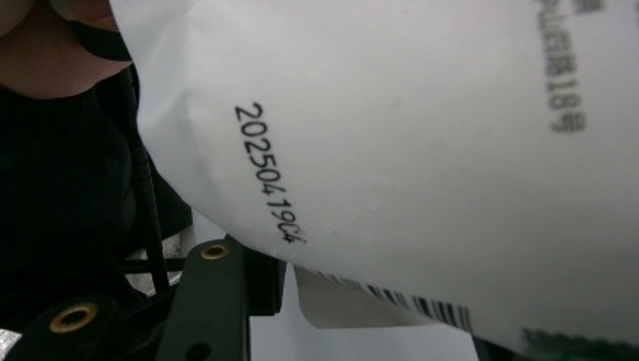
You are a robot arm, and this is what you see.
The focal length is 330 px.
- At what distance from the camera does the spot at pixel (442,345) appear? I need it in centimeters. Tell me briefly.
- Roughly 14.1 centimetres from the viewpoint.
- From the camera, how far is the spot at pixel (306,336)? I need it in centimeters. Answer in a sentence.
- That's 17.3 centimetres.
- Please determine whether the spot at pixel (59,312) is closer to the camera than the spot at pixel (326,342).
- Yes
